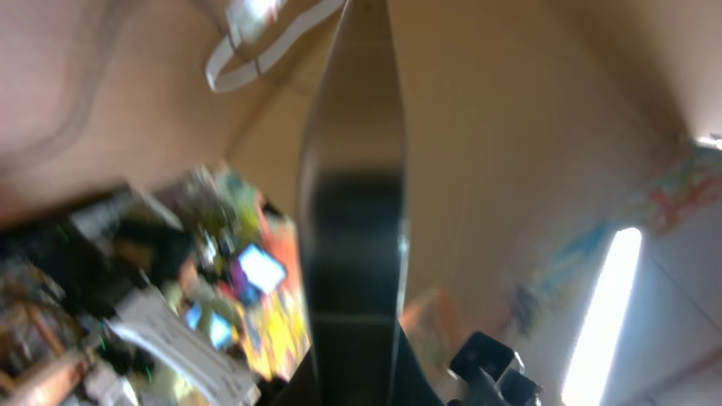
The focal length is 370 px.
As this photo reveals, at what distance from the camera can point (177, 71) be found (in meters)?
0.46

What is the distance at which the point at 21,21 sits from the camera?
258 millimetres

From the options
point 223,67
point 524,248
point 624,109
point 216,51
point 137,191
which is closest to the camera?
point 216,51

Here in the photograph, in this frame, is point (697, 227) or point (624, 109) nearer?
point (624, 109)

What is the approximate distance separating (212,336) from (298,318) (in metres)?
0.71

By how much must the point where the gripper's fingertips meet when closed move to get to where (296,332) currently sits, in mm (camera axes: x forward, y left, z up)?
(2684, 497, -939)

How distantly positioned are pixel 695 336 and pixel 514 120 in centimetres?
205.5

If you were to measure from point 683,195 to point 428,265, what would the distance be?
2.19 m

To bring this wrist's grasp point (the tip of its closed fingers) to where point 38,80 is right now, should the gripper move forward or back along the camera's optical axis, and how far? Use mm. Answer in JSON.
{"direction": "forward", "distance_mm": 211}

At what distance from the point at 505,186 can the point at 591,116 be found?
0.745ft

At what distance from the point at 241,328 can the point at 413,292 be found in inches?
73.15

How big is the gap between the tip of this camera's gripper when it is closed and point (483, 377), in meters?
0.23

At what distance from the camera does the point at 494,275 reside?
0.91 meters

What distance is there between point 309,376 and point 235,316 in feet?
8.04

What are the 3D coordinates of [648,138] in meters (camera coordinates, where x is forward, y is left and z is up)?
(0.772, -0.612, 0.141)

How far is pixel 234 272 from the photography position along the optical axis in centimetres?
254.2

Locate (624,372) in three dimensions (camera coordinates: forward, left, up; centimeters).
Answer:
(202.8, -147.5, -94.5)

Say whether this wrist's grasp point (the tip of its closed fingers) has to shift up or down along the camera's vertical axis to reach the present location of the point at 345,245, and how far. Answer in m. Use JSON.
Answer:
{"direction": "up", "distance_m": 0.028}

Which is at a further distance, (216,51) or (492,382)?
(216,51)

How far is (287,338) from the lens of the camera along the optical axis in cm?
279.6

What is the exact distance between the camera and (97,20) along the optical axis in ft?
1.00

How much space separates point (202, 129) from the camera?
67.8 centimetres

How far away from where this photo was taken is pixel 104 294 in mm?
439

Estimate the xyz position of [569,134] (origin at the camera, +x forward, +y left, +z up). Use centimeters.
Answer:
(79.4, -45.4, 15.2)

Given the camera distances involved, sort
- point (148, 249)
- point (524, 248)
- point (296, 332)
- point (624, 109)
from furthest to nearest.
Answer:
point (296, 332) > point (148, 249) > point (524, 248) > point (624, 109)

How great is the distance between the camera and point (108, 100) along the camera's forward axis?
0.40 meters

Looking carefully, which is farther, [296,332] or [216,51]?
[296,332]
